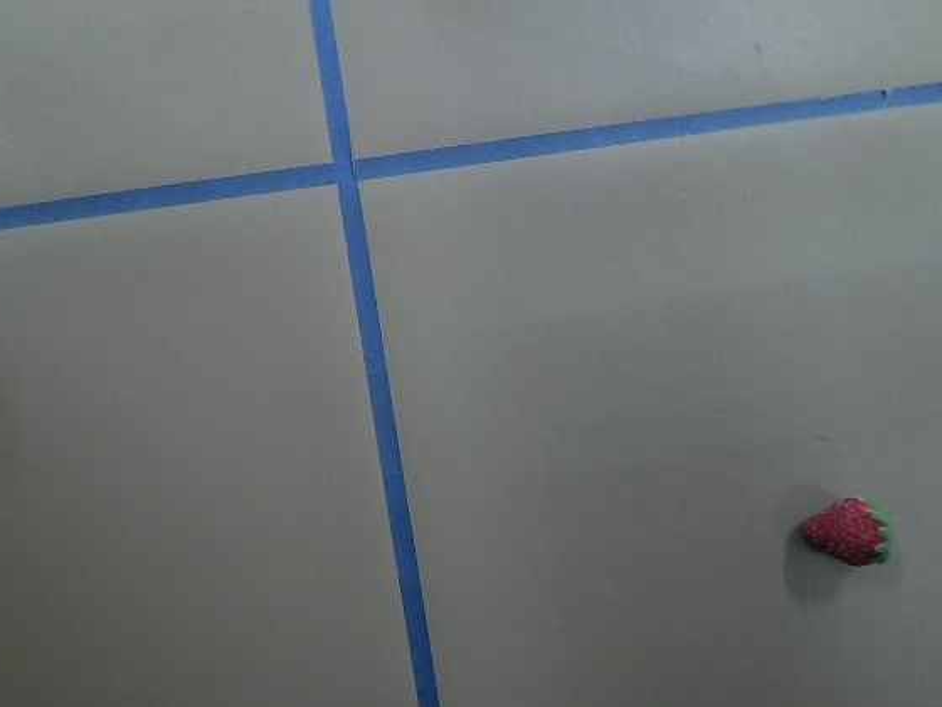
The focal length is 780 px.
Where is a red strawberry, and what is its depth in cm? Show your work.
Pixel: (850, 531)
Opposite edges: (836, 558), (864, 502)
Size in pixels = sqrt((864 - 836)**2 + (558 - 502)**2) = 63 px
True size ~ 2.8 cm
Depth = focal length * true size / size in pixels = 780 * 2.8 / 63 = 34.7 cm
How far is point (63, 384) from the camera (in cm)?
35.4
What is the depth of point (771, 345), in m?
0.375
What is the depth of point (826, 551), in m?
0.362
